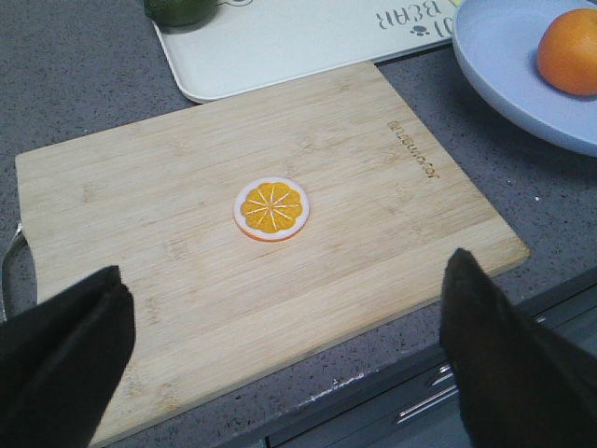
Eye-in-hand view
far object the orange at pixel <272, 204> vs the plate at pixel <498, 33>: the plate
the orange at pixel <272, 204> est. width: 5.6 centimeters
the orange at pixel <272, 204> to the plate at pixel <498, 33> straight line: 29.9 centimeters
